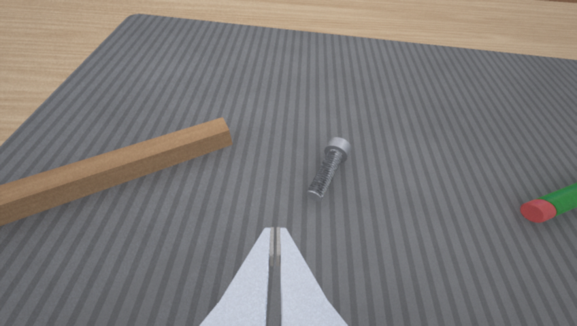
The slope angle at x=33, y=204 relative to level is 90 deg.
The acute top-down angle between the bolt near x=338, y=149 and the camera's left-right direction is 62 deg.
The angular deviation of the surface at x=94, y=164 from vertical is 90 deg.
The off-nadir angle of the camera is 33 deg.
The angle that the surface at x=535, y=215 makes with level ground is 90 deg.
